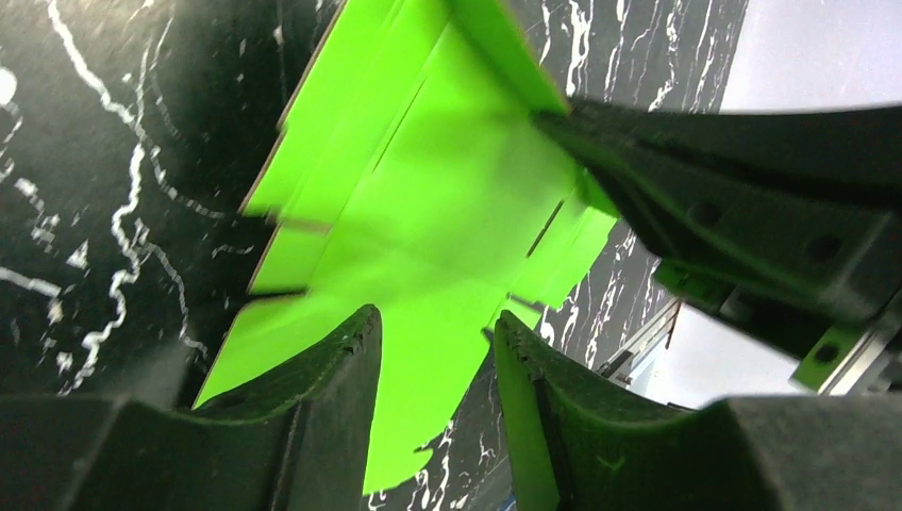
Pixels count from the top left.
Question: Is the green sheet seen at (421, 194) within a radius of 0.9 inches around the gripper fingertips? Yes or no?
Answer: no

